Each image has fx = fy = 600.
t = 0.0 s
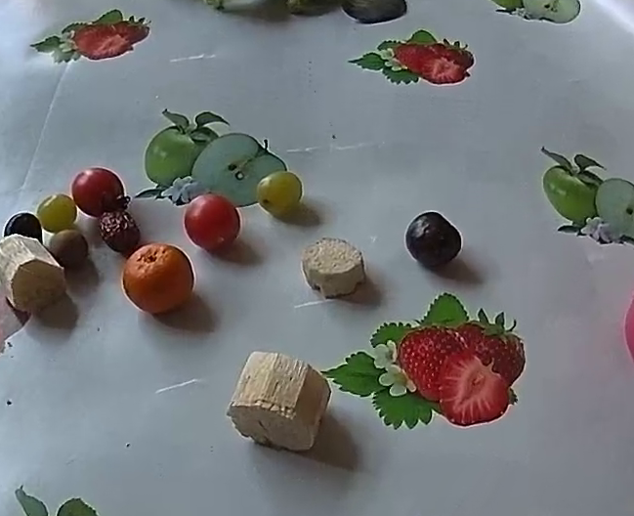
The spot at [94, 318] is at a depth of 29.4 centimetres.
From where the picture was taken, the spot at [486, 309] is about 29.5 centimetres away.
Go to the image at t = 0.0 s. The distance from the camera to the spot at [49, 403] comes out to 25.7 centimetres.
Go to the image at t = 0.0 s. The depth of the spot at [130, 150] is 37.7 centimetres.
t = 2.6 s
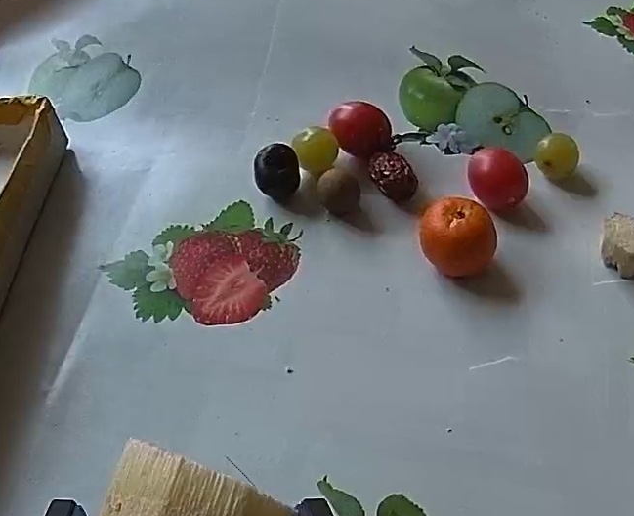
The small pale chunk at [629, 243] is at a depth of 25.6 centimetres.
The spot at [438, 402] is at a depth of 23.0 centimetres.
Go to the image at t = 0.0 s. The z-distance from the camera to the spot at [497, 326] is 28.6 centimetres.
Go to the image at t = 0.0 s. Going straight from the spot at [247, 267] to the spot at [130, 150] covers 12.7 centimetres.
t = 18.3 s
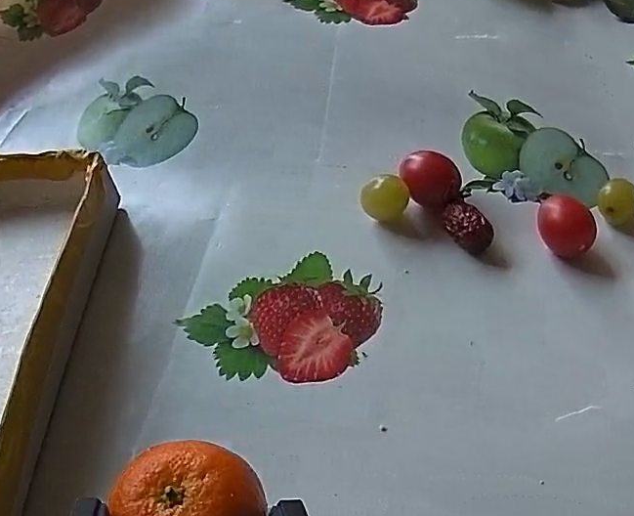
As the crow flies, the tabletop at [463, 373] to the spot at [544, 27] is 29.2 centimetres.
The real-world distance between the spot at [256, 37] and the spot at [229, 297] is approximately 20.9 centimetres.
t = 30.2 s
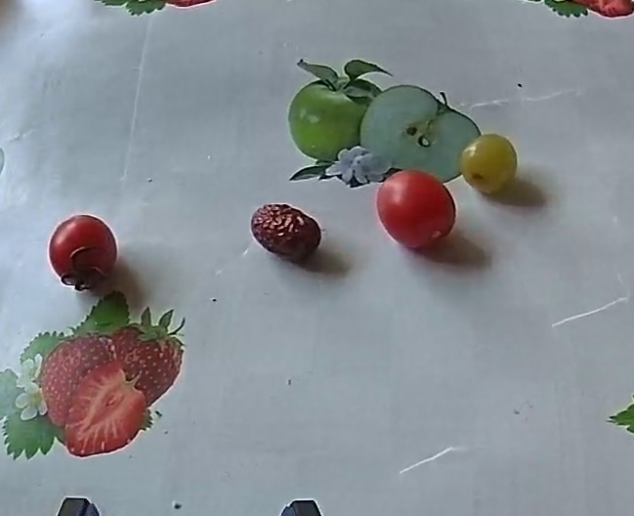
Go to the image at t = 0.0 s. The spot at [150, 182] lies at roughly 36.2 centimetres from the camera.
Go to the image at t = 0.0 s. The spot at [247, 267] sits 31.8 centimetres from the camera.
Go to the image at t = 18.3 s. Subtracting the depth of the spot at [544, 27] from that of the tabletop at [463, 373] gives -15.4 centimetres.
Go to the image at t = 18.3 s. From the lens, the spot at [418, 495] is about 21.6 centimetres away.
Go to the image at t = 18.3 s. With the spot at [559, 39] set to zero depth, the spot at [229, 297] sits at -11.0 centimetres.
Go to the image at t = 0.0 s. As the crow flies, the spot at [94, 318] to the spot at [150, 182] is 10.5 centimetres.
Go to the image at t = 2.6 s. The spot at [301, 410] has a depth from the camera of 23.2 centimetres.
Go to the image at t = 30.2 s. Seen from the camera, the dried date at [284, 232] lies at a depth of 23.5 centimetres.
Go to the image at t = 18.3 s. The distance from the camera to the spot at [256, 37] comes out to 40.3 centimetres.
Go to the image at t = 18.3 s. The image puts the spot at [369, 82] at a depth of 37.3 centimetres.
